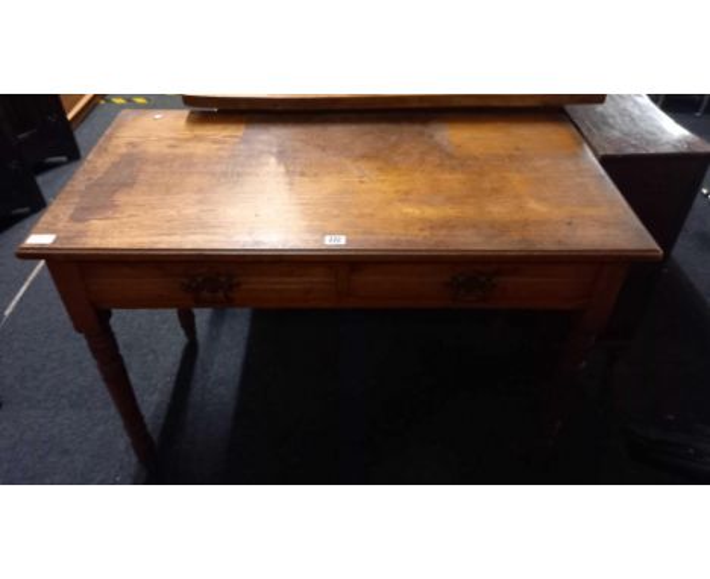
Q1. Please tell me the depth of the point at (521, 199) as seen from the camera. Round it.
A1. roughly 1.4 meters

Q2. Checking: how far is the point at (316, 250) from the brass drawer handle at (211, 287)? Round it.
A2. roughly 0.2 meters

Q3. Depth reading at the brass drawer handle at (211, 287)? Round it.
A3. roughly 1.4 meters

